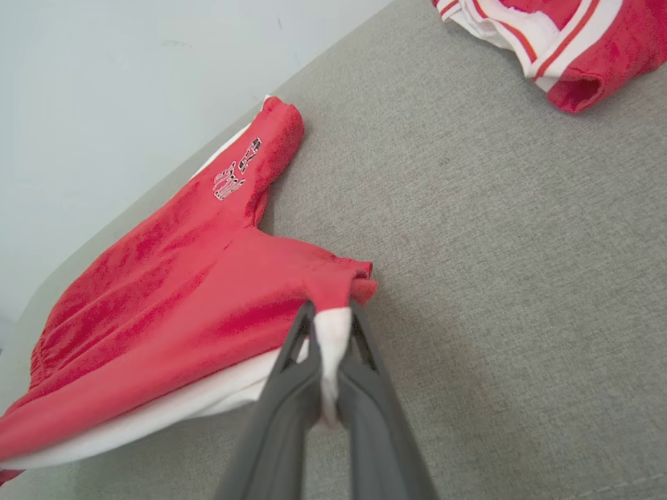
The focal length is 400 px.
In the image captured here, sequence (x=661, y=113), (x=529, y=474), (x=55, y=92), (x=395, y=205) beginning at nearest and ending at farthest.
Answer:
(x=529, y=474) → (x=661, y=113) → (x=395, y=205) → (x=55, y=92)

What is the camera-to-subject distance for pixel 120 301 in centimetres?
30.2

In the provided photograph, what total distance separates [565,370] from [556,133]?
0.383ft

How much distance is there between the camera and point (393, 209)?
0.756 ft

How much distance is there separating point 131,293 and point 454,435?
0.25 m

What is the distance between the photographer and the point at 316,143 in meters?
0.31

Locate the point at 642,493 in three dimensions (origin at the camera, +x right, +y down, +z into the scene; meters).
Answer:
(0.098, 0.078, 0.120)

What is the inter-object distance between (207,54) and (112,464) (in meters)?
0.63

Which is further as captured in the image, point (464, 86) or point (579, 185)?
point (464, 86)

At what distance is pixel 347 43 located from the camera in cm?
40.5

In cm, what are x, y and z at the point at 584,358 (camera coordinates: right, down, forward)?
(9.4, 4.1, 14.7)

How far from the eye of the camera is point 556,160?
0.19 m

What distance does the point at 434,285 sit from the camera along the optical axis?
195mm

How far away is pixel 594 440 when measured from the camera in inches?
5.25

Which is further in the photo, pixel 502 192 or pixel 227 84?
pixel 227 84

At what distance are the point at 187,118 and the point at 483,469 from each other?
0.78 m

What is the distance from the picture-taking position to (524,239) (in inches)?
7.12
